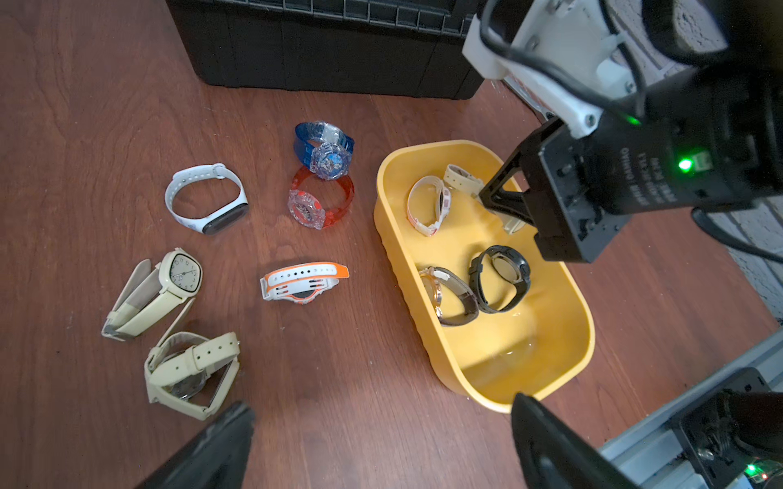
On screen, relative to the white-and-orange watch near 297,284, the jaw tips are lower.
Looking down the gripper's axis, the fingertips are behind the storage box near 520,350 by 152 mm.
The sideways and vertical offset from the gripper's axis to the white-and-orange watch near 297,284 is 76 mm to the left and 43 mm down.
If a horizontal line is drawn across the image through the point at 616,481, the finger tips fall above it.
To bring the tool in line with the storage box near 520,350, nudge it right.
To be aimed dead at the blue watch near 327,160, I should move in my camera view up.
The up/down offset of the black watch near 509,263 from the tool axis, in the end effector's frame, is 63 mm down.
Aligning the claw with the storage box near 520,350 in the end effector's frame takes 142 mm to the right and 135 mm down.
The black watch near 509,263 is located 249 mm from the end effector's fingertips.
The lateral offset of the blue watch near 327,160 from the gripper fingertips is 60 mm to the left.
